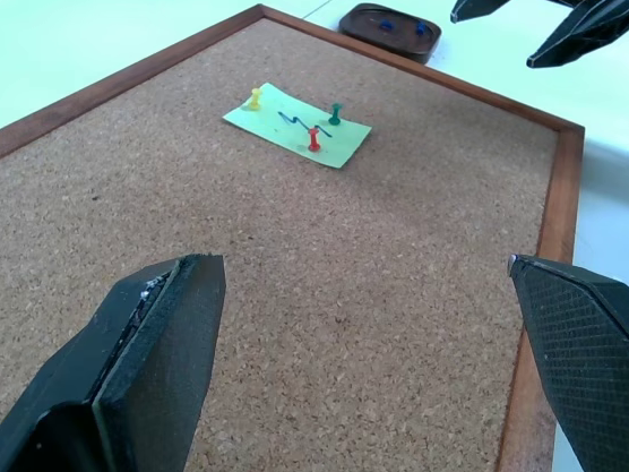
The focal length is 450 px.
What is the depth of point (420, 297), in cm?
20.4
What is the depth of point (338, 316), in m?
0.19
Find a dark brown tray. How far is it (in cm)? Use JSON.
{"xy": [398, 49], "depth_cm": 38.9}
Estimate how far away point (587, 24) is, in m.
0.20
